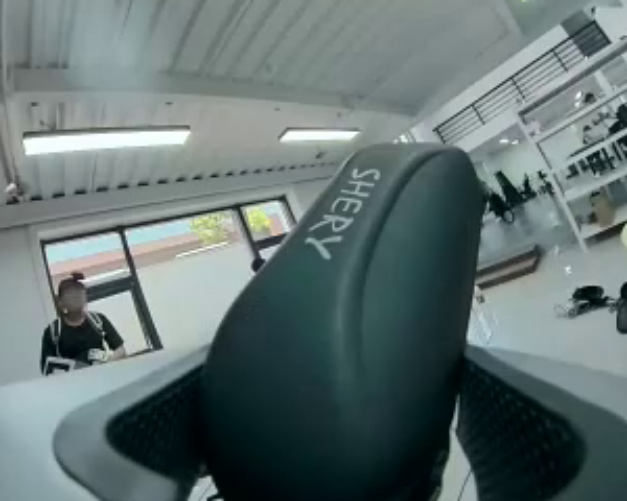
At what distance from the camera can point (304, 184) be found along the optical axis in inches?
205.64

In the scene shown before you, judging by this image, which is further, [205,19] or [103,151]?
[103,151]

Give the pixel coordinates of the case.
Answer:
(343, 343)

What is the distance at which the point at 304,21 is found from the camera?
195.5cm

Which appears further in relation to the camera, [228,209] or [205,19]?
[228,209]

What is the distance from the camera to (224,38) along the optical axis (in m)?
1.84

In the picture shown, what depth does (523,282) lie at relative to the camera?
3.23 metres

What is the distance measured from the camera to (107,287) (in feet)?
10.91

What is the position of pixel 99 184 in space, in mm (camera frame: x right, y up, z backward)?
(-2306, 626, -3009)

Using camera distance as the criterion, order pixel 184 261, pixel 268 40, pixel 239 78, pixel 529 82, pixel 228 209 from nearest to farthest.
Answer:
pixel 268 40
pixel 239 78
pixel 184 261
pixel 228 209
pixel 529 82

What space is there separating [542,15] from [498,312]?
12.150 ft

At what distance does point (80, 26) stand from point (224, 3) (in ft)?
2.86

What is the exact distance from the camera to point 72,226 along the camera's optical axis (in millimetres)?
3017

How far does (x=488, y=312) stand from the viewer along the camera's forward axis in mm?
3032

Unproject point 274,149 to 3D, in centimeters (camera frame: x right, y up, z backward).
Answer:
(-53.0, 133.1, -401.9)

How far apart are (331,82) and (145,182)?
94.18 inches

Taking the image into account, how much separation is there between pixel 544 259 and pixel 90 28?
16.421 feet

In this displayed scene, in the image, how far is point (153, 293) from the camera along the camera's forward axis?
3.60 metres
